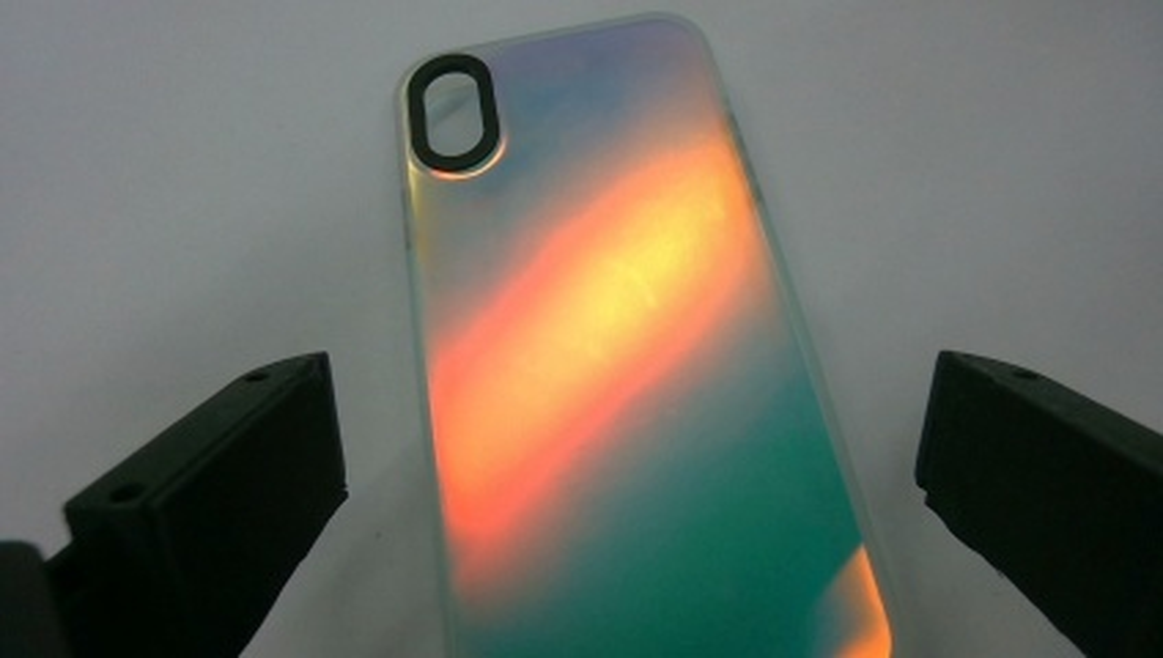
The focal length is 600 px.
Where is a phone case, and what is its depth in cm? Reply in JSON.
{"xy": [651, 533], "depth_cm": 11.2}
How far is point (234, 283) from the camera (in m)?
0.137
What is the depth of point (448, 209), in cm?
14.0
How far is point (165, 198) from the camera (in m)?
0.145
